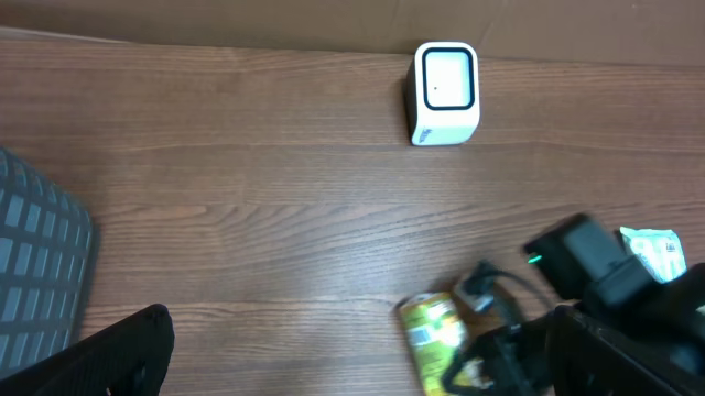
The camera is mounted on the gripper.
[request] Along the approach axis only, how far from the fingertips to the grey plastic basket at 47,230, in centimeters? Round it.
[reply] 21 cm
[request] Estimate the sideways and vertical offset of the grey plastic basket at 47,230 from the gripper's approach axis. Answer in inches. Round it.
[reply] 11 in to the left and 4 in down
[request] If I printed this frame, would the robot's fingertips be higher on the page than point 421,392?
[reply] yes
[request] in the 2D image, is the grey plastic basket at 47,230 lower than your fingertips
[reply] no
